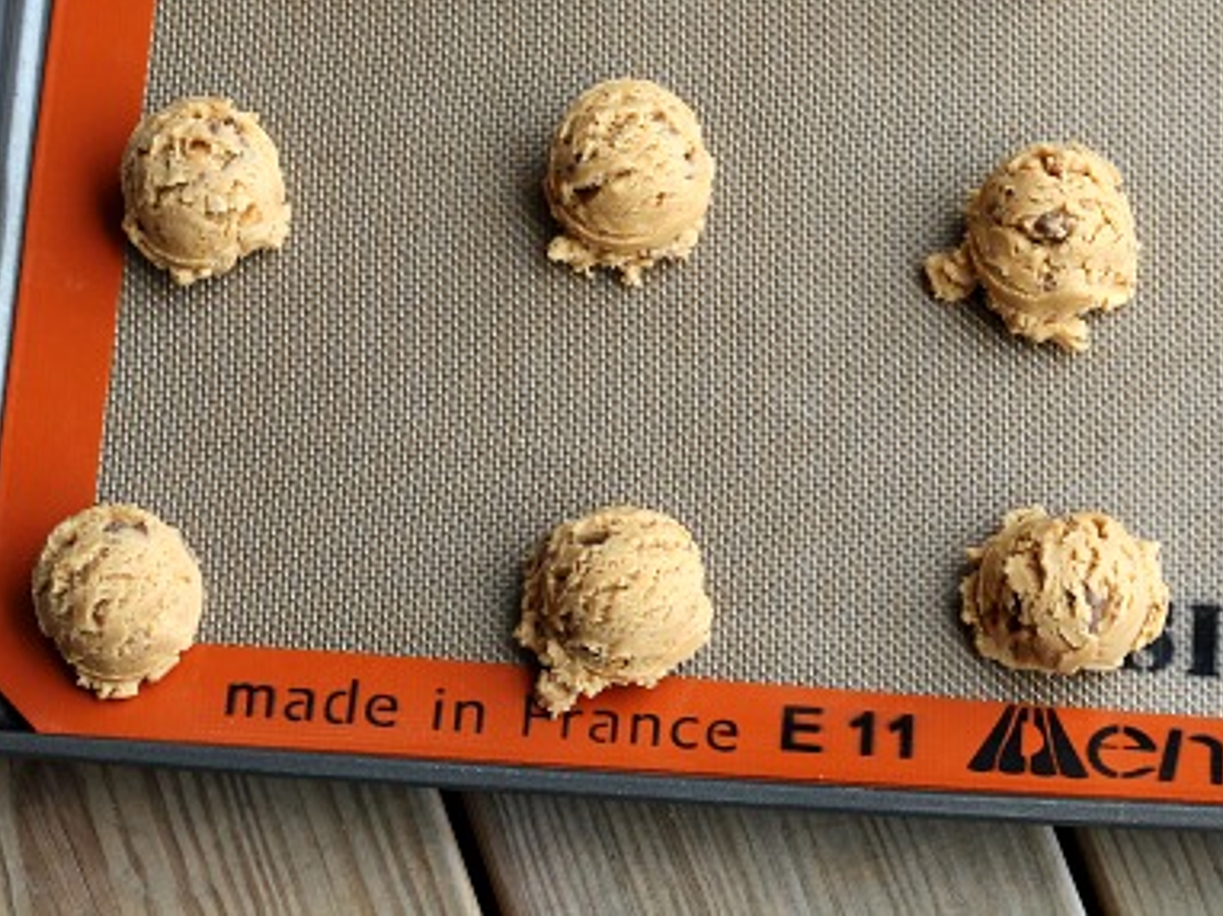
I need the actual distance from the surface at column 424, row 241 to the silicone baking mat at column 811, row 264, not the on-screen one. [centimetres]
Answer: 8.7 centimetres
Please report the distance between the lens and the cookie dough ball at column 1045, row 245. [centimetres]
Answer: Roughly 60.0 centimetres from the viewpoint.
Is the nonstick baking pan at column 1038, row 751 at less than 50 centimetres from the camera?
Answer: No.
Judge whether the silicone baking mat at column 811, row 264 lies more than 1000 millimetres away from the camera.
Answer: No.
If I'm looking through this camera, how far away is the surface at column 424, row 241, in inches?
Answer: Depth: 24.4 inches.
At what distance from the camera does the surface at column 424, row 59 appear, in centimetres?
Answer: 62.6 centimetres or so.
